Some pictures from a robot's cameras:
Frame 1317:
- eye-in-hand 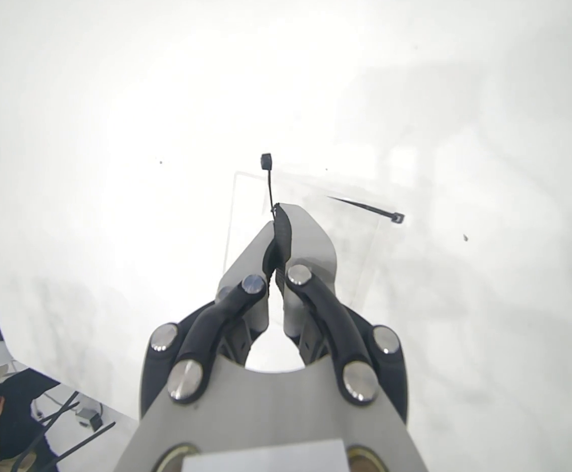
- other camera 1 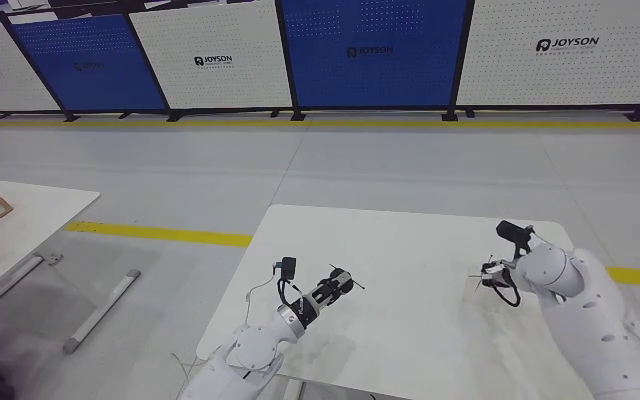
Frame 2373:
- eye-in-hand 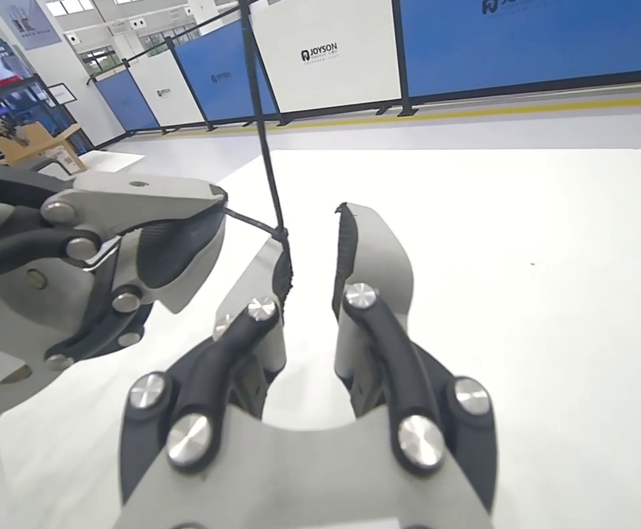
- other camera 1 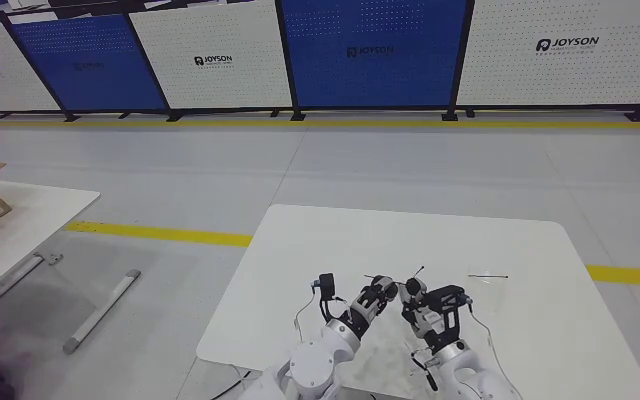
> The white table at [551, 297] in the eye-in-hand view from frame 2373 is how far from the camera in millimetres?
238 millimetres.
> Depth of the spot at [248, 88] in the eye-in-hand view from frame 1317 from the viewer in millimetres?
156 millimetres.
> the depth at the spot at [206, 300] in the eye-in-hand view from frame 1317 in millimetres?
234 millimetres.
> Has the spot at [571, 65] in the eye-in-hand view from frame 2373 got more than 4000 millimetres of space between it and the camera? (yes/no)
No.
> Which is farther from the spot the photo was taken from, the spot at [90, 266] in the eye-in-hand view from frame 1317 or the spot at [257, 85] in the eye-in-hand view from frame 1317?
The spot at [90, 266] in the eye-in-hand view from frame 1317.
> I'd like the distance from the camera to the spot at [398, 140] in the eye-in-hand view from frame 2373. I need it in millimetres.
1963 millimetres.
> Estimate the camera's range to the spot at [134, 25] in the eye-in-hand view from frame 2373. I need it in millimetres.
4644 millimetres.
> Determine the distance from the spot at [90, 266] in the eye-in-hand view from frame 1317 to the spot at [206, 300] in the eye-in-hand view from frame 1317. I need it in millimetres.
191 millimetres.
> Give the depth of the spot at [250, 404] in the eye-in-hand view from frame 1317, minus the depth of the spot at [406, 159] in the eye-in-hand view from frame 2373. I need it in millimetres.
-396 millimetres.
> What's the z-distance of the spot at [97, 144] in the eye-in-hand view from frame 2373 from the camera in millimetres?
4440 millimetres.
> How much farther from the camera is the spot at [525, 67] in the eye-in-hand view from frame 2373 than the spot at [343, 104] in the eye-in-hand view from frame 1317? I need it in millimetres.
1600 millimetres.
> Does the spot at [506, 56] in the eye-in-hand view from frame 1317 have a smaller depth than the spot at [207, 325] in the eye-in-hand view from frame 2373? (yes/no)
Yes.
